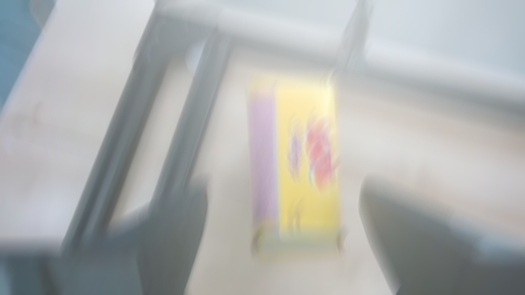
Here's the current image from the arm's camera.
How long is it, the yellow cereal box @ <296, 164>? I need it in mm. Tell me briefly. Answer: That's around 74 mm.
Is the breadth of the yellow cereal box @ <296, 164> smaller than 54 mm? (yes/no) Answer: yes
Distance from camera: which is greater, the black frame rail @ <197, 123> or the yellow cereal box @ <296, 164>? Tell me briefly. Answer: The black frame rail is deeper.
